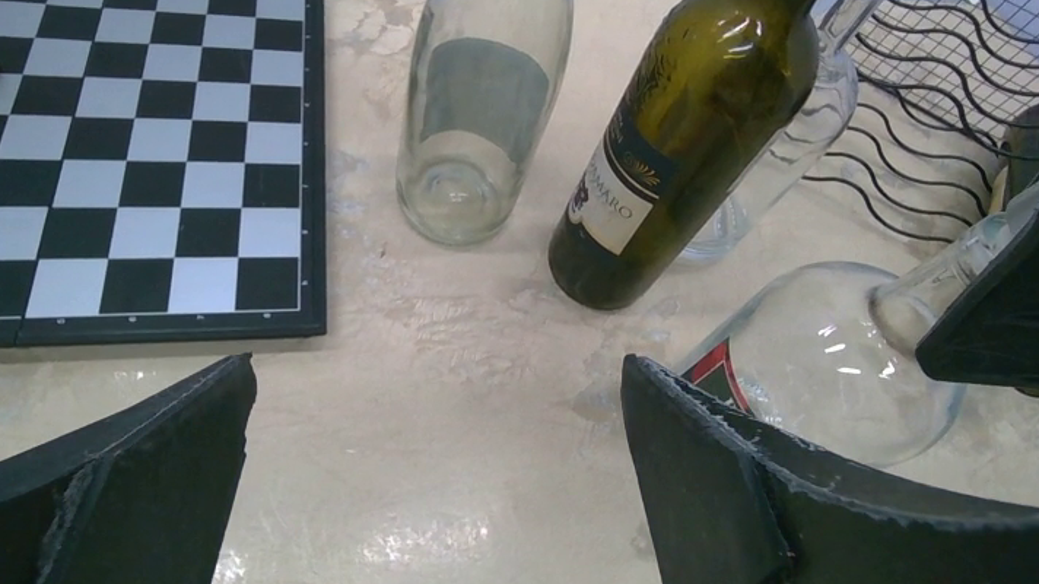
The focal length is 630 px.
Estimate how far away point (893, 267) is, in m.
0.49
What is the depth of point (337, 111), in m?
0.47
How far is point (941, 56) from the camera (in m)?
0.66
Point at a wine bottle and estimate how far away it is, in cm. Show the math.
Position in the image: (721, 82)
Endpoints: (643, 56), (772, 134)
Apparent span = sqrt((772 - 643)^2 + (134 - 56)^2) = 151 px
Real span ≈ 6.7 cm
Distance from the camera = focal length * real span / apparent span = 630 * 6.7 / 151 = 28.0 cm
